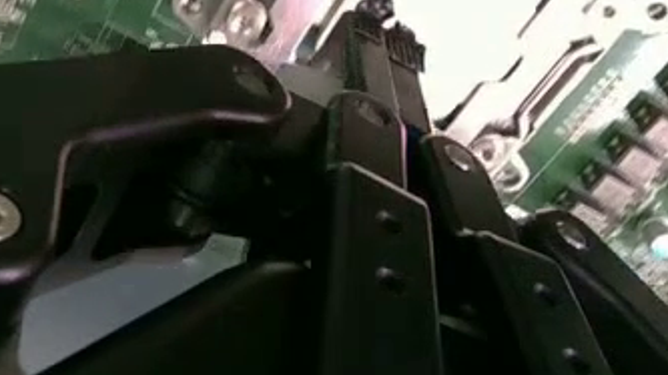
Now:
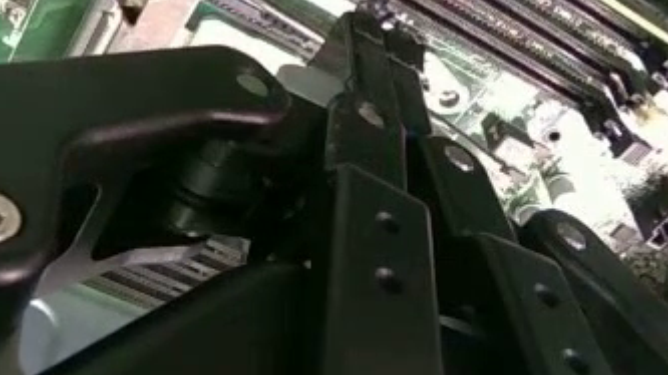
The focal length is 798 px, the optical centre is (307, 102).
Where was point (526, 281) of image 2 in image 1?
on the gripper
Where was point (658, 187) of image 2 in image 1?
out of view
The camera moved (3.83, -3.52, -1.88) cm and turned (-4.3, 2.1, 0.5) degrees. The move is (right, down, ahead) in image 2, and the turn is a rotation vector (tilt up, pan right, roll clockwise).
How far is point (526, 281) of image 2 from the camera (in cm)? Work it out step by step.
Match in image 1: it moves with the camera, so can't triangulate
Depth ≈ 9.5 cm
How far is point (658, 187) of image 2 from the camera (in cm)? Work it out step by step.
Match in image 1: out of view, so can't triangulate
Depth ≈ 22.2 cm
